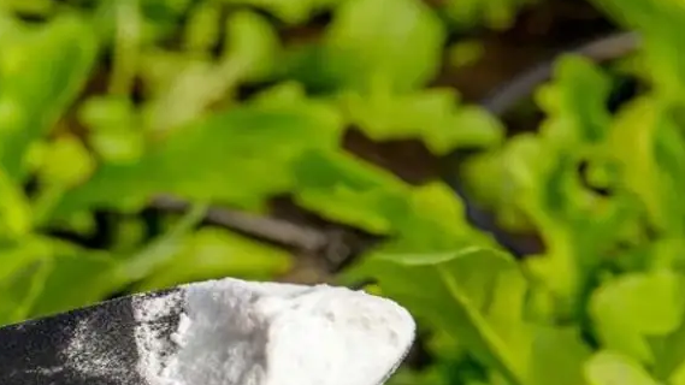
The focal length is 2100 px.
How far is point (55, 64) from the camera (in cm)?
59.9
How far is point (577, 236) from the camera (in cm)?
54.1
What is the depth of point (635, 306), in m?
0.498
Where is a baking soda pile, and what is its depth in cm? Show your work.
Position in the image: (249, 366)
Edges: (74, 366), (412, 335)
Size in the image = √((412 - 74)² + (366 - 335)²) = 339 px
Actual size ≈ 7.0 cm
Depth = focal length × actual size / size in the image = 2100 × 7.0 / 339 = 43.4 cm
